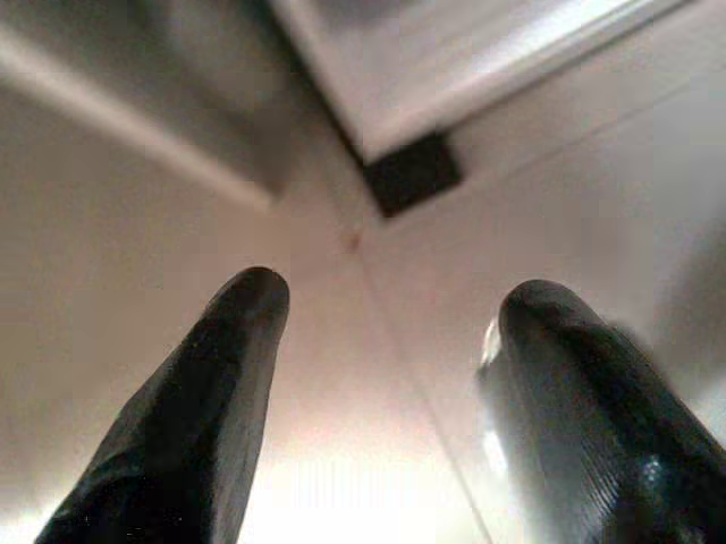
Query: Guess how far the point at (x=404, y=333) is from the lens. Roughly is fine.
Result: Around 59 centimetres
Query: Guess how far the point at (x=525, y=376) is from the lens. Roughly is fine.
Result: Around 9 centimetres
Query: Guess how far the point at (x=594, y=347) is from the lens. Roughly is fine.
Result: Around 7 centimetres
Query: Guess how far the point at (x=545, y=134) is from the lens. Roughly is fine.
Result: Around 54 centimetres
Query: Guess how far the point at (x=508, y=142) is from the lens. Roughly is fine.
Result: Around 55 centimetres
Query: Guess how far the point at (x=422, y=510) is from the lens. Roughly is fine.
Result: Around 57 centimetres
